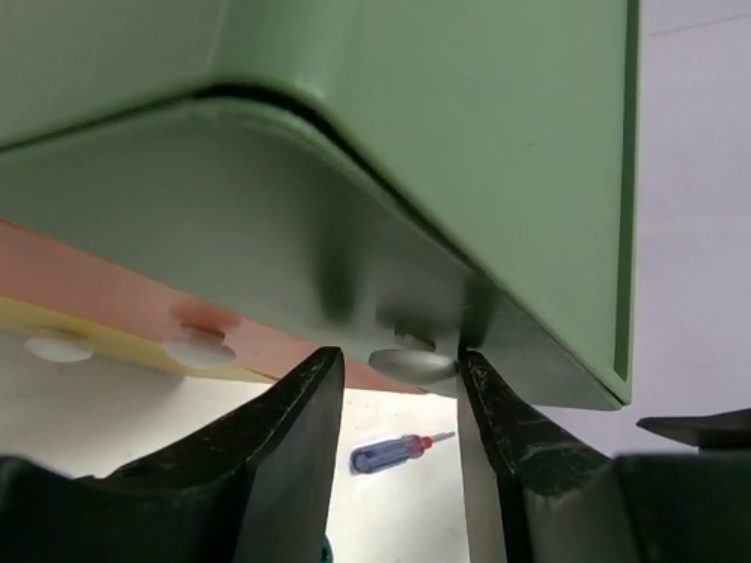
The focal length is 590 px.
**If this photo were flipped top-to-bottom, which side of the orange knob located at <197, 346> would the white knob located at <413, 363> be on: left or right?**
Right

**A tray lid slides in from the camera's right side. Which is hidden last: the orange knob located at <197, 346> or the white knob located at <413, 363>?**
The orange knob

